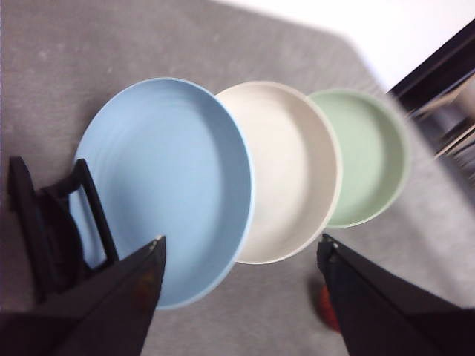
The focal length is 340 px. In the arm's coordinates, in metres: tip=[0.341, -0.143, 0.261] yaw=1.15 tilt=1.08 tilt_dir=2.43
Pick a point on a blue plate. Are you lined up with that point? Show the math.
Blue plate: at (167, 186)
Going straight down, the gripper lands at: (112, 355)
Gap right in the image ≈ 0.001 m
Gap up in the image ≈ 0.128 m
Image right, in the arm's axes = (cos(yaw), sin(yaw)) = (cos(1.15), sin(1.15)) = (0.408, 0.913)
Image up, in the arm's axes = (-sin(yaw), cos(yaw)) = (-0.913, 0.408)
Move = gap right × image right + gap up × image up = 0.001 × (0.408, 0.913) + 0.128 × (-0.913, 0.408) = (-0.116, 0.053) m
Goal = tip + move = (0.341, -0.143) + (-0.116, 0.053) = (0.225, -0.090) m
Distance to move = √((-0.116)² + 0.053²) = 0.128 m
Lined up (within 0.02 m)? 0.128 ≥ 0.02, so no
